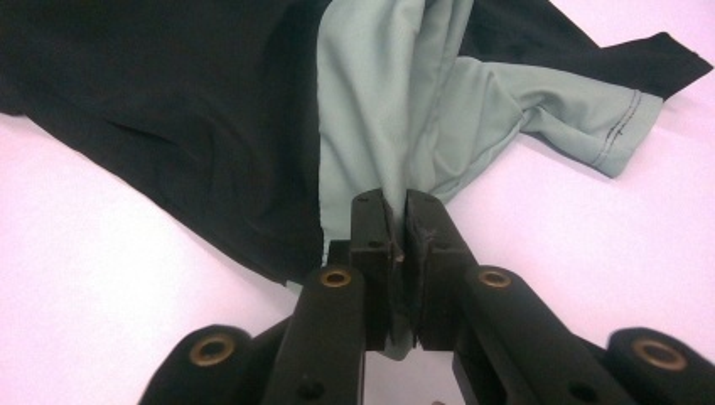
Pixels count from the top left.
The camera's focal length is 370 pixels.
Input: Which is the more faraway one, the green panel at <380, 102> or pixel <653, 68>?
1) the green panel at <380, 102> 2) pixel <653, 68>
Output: 2
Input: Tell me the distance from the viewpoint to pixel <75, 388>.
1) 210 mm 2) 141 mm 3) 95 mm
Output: 2
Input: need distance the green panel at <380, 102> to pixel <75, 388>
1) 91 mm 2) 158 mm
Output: 2
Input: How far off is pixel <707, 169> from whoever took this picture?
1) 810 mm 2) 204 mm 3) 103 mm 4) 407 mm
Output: 2
